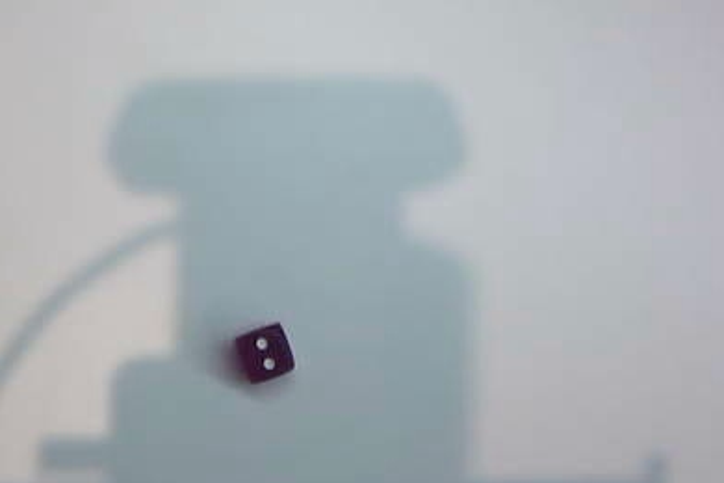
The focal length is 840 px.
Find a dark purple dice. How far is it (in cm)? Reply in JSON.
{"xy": [266, 357], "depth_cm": 19.7}
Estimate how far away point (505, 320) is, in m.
0.212
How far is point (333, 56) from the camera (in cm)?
21.4
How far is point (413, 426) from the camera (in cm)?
21.0
